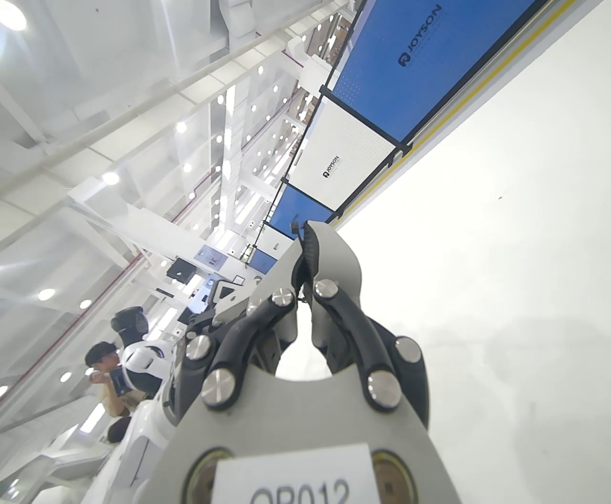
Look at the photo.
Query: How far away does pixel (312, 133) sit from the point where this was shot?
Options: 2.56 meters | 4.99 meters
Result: 2.56 meters
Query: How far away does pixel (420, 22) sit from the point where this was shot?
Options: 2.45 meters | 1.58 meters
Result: 1.58 meters
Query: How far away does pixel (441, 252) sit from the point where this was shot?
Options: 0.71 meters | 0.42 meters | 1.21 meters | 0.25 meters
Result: 0.25 meters
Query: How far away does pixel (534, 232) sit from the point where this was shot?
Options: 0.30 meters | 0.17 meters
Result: 0.17 meters
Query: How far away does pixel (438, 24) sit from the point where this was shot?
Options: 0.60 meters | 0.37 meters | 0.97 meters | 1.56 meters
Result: 1.56 meters
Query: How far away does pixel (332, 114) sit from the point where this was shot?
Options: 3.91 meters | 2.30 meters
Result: 2.30 meters
